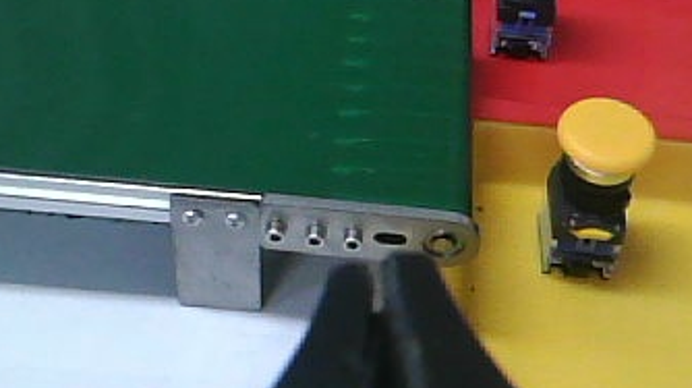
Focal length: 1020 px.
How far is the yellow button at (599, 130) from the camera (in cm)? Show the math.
Actual size ≈ 3.6 cm
Endpoints: (573, 104), (637, 168)
Size in the image = √((637 - 573)² + (168 - 104)²) = 91 px
Distance = focal length · actual size / size in the image = 1020 · 3.6 / 91 = 40.4 cm
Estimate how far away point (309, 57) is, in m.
0.424
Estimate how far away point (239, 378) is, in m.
0.393
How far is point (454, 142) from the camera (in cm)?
39.4
